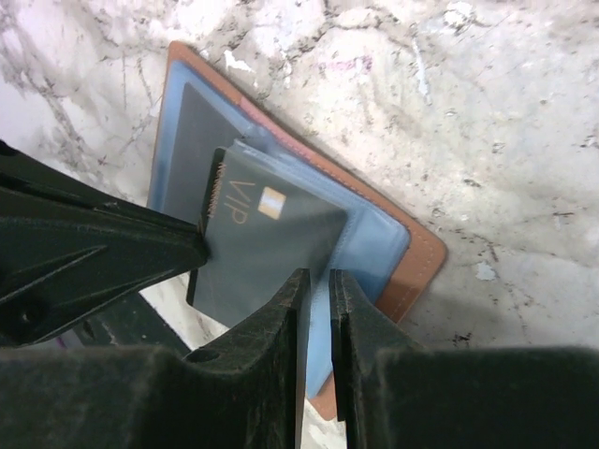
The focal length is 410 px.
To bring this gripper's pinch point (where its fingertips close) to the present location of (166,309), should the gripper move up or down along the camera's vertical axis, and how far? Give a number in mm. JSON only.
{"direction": "down", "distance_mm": 36}

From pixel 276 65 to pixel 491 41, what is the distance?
8.2 centimetres

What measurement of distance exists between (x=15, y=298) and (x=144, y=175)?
104 millimetres

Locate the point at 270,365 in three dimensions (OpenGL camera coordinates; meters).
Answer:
(-0.005, -0.024, -0.069)

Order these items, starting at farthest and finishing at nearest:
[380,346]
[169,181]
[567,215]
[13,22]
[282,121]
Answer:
[13,22], [169,181], [282,121], [567,215], [380,346]

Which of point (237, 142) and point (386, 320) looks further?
point (237, 142)

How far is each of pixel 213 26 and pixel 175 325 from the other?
18.1cm

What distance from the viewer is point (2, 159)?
157 mm

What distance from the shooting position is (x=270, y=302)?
110 millimetres

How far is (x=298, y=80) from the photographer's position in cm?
15.2

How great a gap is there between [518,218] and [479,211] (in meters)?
0.011

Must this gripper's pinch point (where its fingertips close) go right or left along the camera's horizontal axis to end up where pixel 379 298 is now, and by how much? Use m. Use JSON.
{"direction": "right", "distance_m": 0.020}

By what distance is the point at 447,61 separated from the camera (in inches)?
4.41

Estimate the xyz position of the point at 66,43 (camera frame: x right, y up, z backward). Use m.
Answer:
(-0.153, 0.120, -0.285)

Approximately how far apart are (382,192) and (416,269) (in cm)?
2.9

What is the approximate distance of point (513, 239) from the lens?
0.360 ft

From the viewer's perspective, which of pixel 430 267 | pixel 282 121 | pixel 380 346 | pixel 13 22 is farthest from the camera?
pixel 13 22

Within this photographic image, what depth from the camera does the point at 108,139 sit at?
274 millimetres

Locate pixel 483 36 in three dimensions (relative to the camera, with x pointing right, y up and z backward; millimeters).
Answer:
(49, 51, -104)

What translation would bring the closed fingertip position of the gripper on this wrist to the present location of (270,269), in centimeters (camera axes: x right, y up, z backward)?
(-2.0, 0.1, -1.6)

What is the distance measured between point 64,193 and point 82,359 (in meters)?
0.144

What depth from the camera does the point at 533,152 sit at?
0.101 m

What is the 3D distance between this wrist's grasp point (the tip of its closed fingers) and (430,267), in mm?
40

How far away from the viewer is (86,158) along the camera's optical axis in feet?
0.999

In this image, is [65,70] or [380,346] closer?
[380,346]

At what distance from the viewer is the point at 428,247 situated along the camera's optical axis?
127 millimetres

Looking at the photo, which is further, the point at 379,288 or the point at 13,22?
the point at 13,22
